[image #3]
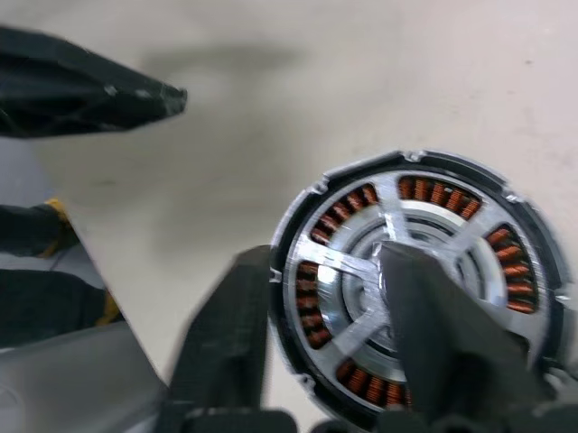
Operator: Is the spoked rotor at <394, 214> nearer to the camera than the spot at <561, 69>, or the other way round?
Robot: The spoked rotor at <394, 214>
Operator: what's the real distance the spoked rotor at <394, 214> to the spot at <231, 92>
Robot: 4.0 in
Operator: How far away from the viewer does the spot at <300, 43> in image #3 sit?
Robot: 6.5 in
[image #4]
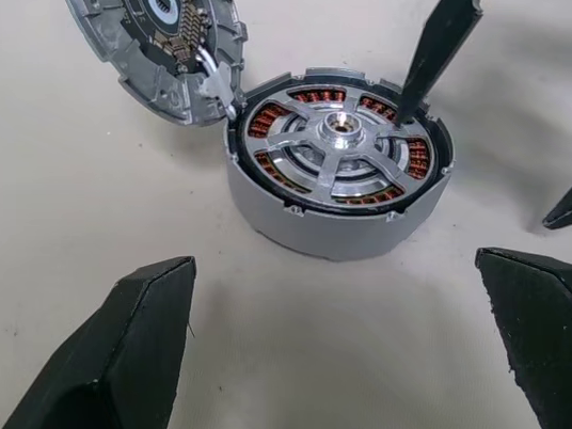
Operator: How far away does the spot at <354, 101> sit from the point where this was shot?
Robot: 7.0 in
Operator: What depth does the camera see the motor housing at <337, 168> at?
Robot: 6.0 in
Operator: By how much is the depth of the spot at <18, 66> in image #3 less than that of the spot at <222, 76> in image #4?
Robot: 2.6 in
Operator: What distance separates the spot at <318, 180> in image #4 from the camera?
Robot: 5.8 in
